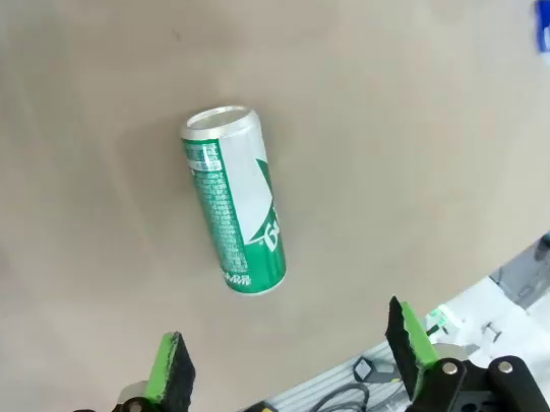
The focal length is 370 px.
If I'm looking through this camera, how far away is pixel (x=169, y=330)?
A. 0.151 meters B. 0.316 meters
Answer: B
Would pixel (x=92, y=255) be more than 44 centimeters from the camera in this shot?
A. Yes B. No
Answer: B
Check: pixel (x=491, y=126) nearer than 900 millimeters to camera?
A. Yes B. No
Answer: A
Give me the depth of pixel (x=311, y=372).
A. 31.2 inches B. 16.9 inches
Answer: B
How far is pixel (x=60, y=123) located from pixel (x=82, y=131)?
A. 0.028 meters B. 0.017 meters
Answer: B
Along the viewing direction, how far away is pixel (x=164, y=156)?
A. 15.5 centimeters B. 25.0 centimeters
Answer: B
